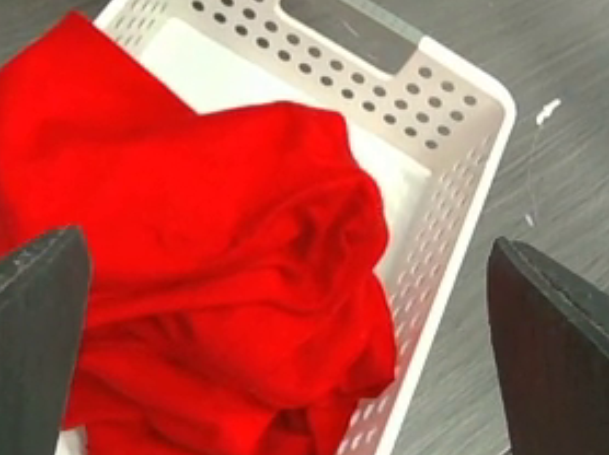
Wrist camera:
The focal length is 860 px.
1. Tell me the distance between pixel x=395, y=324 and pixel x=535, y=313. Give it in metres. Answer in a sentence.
From pixel x=395, y=324 to pixel x=535, y=313 it is 0.309 m.
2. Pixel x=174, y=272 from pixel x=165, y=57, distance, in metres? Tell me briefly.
Straight-line distance, pixel x=174, y=272 to pixel x=165, y=57: 0.215 m.
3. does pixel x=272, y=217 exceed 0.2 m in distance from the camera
Yes.
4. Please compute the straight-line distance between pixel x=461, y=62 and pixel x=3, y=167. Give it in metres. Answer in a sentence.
distance from pixel x=461, y=62 to pixel x=3, y=167 is roughly 0.256 m
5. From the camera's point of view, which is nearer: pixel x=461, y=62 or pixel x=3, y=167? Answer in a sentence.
In this photo, of pixel x=461, y=62 and pixel x=3, y=167, the one closer to the camera is pixel x=3, y=167.
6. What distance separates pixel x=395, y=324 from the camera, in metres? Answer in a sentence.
Along the camera's viewing axis, pixel x=395, y=324 is 0.429 m out.
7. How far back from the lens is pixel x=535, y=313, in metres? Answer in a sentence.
In this image, the depth of pixel x=535, y=313 is roughly 0.122 m.
